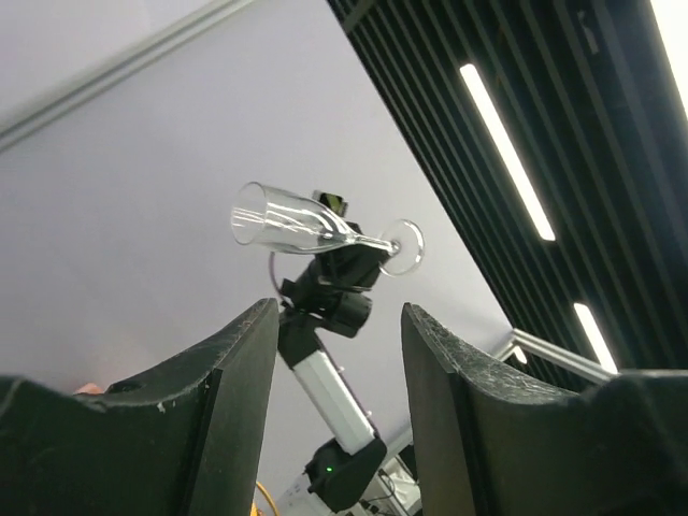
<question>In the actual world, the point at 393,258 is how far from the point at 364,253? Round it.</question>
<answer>0.04 metres</answer>
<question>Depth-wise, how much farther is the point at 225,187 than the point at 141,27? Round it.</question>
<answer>0.14 metres</answer>
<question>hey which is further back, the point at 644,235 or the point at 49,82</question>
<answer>the point at 644,235</answer>
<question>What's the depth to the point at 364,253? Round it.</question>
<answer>0.52 metres</answer>
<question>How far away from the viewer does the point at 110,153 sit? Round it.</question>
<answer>0.79 metres</answer>
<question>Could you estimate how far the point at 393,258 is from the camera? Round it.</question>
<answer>0.53 metres</answer>
